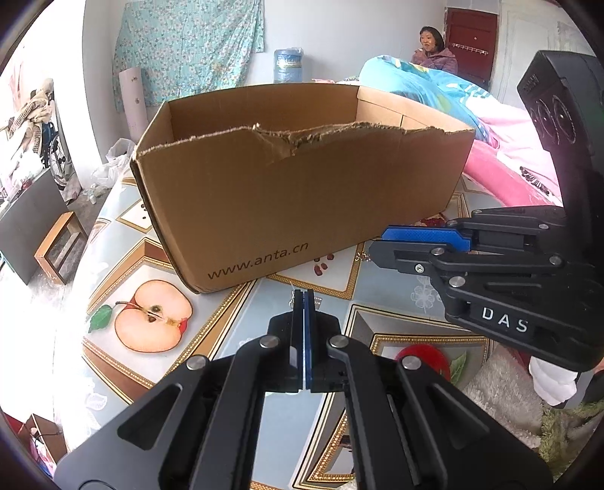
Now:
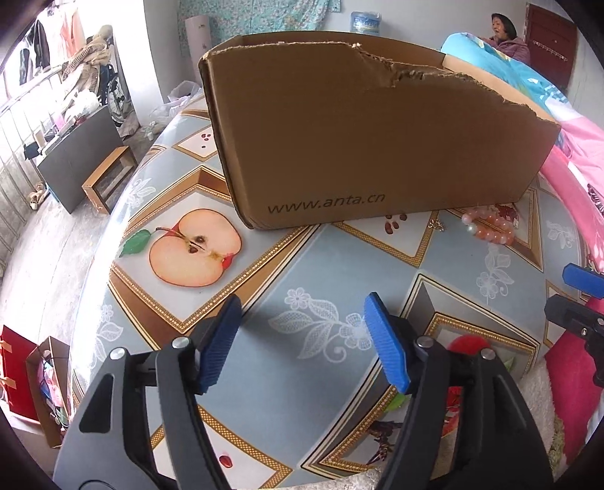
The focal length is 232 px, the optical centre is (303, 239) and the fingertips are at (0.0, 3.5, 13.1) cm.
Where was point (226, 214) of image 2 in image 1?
[174, 282]
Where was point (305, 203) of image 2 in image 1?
[239, 265]
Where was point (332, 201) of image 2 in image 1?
[261, 259]
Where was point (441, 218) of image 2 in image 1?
[367, 249]
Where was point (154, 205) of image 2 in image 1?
[110, 280]
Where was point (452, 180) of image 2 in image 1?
[367, 215]
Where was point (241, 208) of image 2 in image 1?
[185, 278]
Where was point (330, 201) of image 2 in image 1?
[260, 259]
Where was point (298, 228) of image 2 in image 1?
[238, 286]
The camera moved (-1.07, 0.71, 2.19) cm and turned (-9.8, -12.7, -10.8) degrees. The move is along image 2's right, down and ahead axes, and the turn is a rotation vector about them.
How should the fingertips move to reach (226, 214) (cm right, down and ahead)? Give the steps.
In image 1: (174, 282)
Lens distortion: too large to triangulate
Depth by eye ≈ 16.6 cm
Right of the camera ≈ -5.8 cm
Down from the camera ≈ -1.9 cm
From the fingertips = (right, down, depth) - fingertips = (-5.8, -1.9, 16.6) - (0.0, 3.5, 13.1) = (-5.8, -5.4, 3.5) cm
If I closed now, would that point be between the fingertips? no
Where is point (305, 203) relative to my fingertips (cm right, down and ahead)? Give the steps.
In image 1: (239, 265)
Lens distortion: small
Corrected for the turn = (239, 265) rotated by (9.8, 12.7, 10.8) degrees = (292, 218)
Parallax in y = 218 - 203 = 15 px
Pixels from centre = 218 - 239 = -21 px
Depth = (focal length * move down - pixels from centre * move ahead) / parallax = (232 * 0.71 - (-21) * 2.19) / 15 = (164.72 - (-45.99)) / 15 = 210.71 / 15 = 14.0 cm
Right of the camera = (x - centre x) * depth / focal length = (305 - 303) * 14.0 / 232 = 0.1 cm
Down from the camera = (y - centre y) * depth / focal length = (203 - 239) * 14.0 / 232 = -2.2 cm
From the fingertips = (right, down, depth) - fingertips = (0.1, -2.2, 14.0) - (0.0, 3.5, 13.1) = (0.1, -5.7, 0.9) cm
If I closed now, would that point be between the fingertips? no
